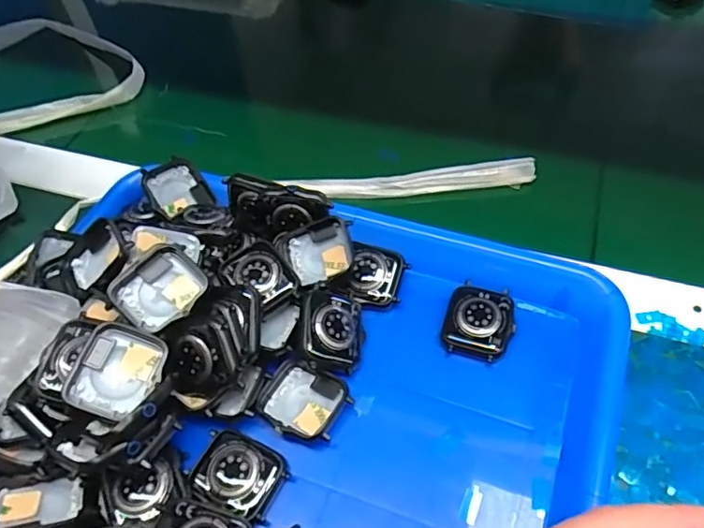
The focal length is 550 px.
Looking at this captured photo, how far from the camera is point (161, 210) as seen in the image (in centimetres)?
34.6

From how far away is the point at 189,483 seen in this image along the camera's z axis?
0.277 m

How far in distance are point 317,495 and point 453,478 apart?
6.8 centimetres

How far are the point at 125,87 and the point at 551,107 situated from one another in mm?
829

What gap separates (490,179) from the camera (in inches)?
15.42

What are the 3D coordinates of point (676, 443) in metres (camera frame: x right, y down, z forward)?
(0.165, 0.091, 0.274)

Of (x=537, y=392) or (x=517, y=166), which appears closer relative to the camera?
(x=537, y=392)

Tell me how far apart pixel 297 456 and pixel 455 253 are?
0.485ft

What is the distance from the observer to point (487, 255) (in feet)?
1.086

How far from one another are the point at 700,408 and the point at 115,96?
48.0cm

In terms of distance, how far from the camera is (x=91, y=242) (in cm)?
32.9

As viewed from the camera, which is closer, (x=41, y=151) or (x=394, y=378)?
(x=394, y=378)

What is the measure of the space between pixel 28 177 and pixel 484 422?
370mm

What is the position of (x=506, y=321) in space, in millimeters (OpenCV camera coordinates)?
(87, 33, 309)

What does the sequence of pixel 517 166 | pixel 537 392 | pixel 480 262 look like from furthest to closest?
pixel 517 166
pixel 480 262
pixel 537 392

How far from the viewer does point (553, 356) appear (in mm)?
306

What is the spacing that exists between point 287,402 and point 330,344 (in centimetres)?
3.9

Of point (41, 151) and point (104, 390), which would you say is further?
point (41, 151)

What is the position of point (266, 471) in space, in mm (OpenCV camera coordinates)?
(-42, 103, 277)

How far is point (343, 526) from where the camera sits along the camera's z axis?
26.8cm

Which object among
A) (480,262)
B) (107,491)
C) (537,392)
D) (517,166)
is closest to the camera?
(107,491)

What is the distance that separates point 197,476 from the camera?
0.917ft

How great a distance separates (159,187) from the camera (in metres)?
0.357
